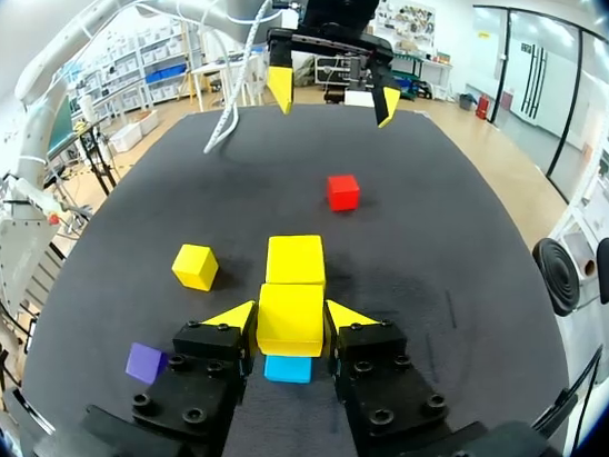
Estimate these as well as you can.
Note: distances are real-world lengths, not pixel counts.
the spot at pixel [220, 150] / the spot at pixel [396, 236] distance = 32 centimetres
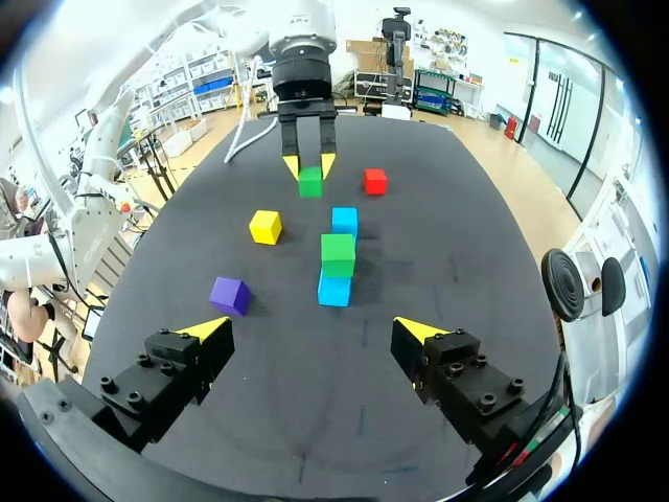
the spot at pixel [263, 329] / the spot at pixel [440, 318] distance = 19 centimetres
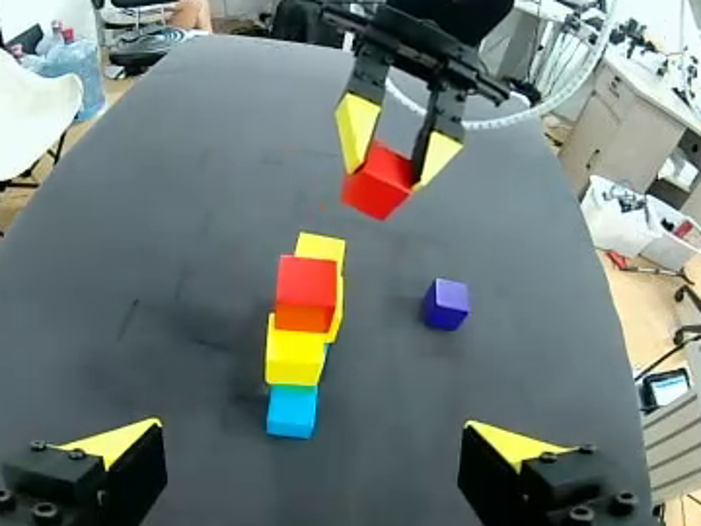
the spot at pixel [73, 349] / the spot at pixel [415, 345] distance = 28 centimetres
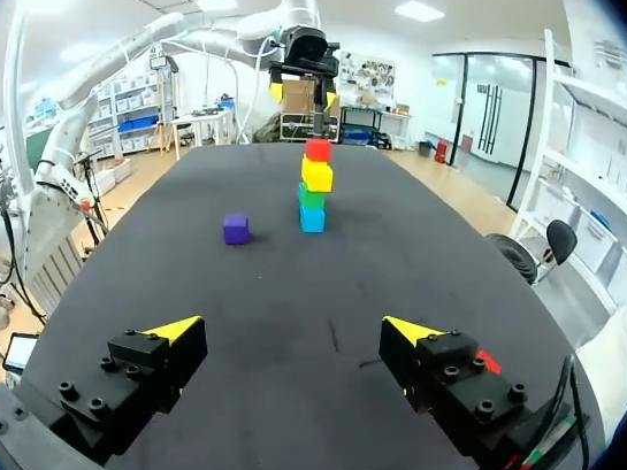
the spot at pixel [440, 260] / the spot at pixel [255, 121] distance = 431 centimetres
